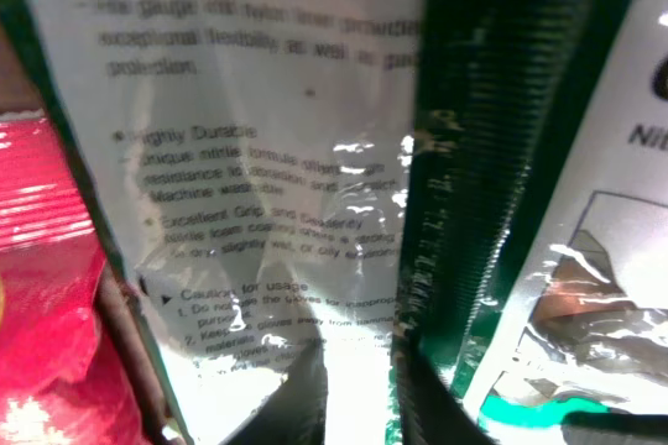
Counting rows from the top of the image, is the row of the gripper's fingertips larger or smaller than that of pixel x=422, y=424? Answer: The row number is smaller for the gripper's fingertips.
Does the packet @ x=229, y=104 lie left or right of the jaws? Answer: Confirmed: left.
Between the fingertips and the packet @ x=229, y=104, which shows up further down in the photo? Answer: The fingertips are further down in the photo.
